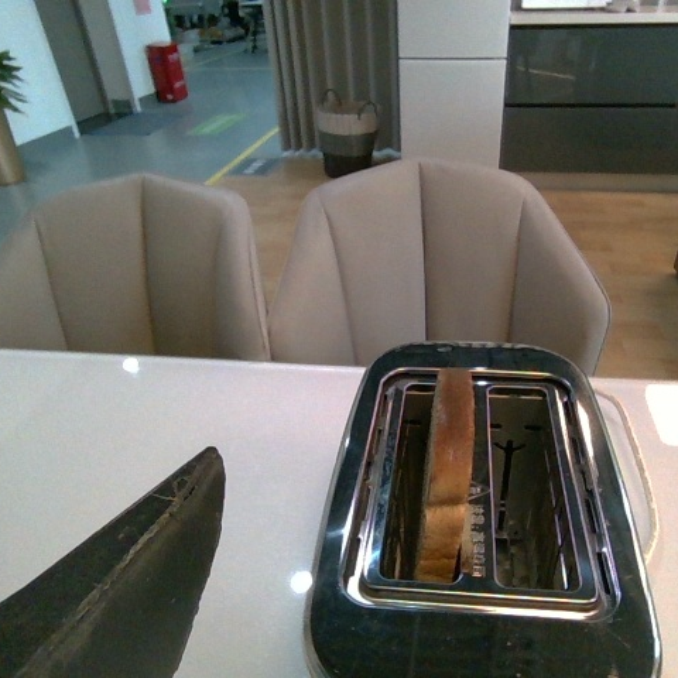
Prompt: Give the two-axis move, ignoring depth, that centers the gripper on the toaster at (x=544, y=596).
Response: right 5.0 centimetres, down 14.3 centimetres

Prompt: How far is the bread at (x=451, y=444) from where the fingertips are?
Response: 17.9 centimetres

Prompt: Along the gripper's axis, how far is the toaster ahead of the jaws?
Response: 7.8 centimetres

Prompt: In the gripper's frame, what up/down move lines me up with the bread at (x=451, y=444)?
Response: down 11.1 centimetres

